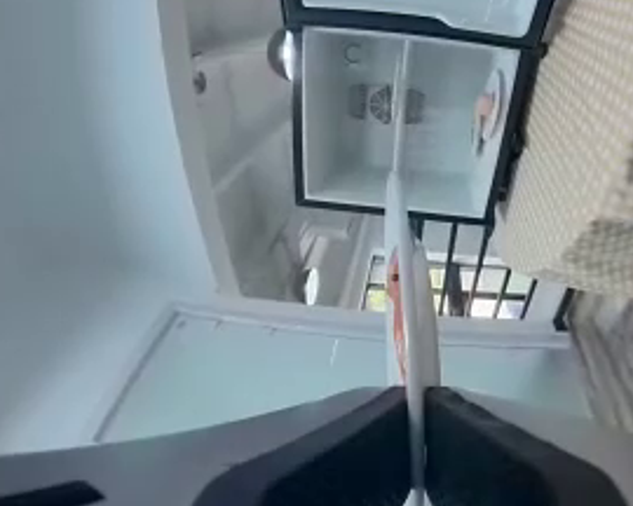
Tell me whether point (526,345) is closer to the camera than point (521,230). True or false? False.
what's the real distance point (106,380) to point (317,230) Best guess: 3.94m.
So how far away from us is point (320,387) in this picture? It's about 1.76m away.
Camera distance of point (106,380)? I'd estimate 1.86m.
